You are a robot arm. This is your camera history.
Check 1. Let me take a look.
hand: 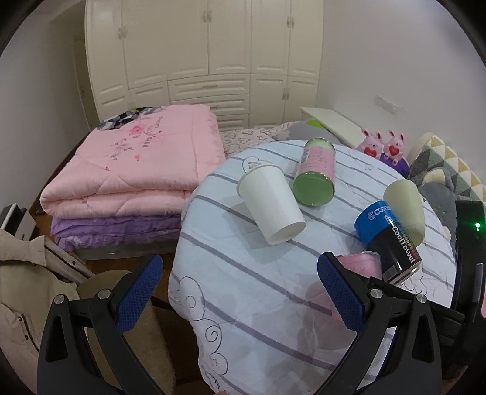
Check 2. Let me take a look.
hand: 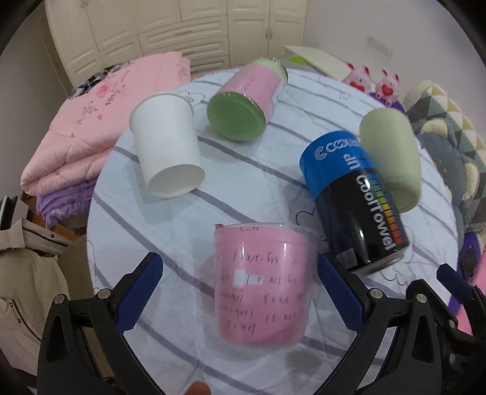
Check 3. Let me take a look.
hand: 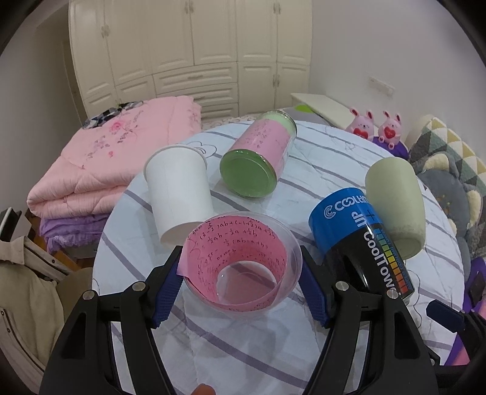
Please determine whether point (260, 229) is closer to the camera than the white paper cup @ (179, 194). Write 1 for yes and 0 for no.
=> 1
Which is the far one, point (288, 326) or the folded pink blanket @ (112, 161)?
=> the folded pink blanket @ (112, 161)
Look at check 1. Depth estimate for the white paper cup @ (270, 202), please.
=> 0.21 metres
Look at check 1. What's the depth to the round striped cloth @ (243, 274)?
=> 0.20 metres
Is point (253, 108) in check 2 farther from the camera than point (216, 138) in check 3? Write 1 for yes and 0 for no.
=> 0
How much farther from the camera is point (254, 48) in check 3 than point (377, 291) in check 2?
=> 1.26 metres
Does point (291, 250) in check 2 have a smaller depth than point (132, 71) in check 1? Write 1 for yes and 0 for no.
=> 1
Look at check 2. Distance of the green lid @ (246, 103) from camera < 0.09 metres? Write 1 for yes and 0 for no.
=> 0
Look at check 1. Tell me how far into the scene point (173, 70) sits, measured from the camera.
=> 1.33 metres
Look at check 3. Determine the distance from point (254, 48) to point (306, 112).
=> 0.90 metres
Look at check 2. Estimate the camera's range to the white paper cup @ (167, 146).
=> 0.14 metres
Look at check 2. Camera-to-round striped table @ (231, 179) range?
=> 0.18 metres
